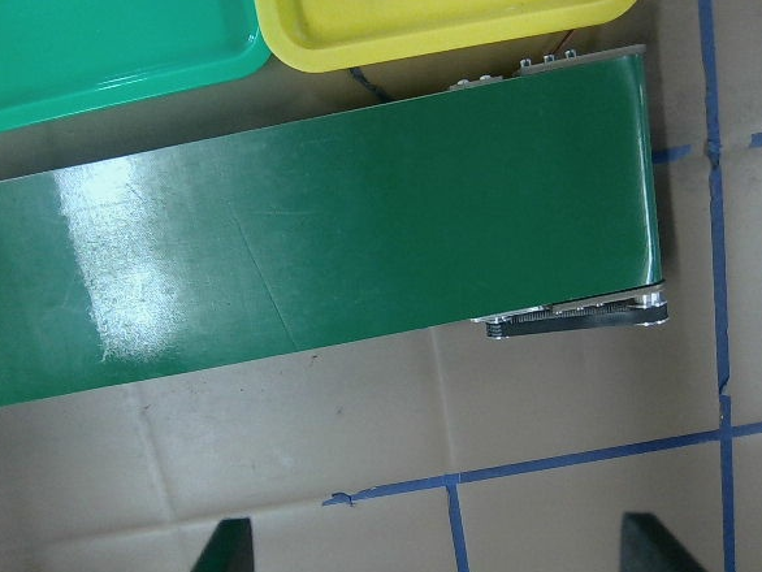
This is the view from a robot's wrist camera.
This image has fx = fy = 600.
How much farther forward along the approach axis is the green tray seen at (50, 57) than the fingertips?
11.6 inches.
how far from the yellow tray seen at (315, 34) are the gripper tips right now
14.9 inches.
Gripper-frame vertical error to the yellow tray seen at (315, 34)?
9.1 inches up.
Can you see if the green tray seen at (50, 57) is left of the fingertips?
Yes.
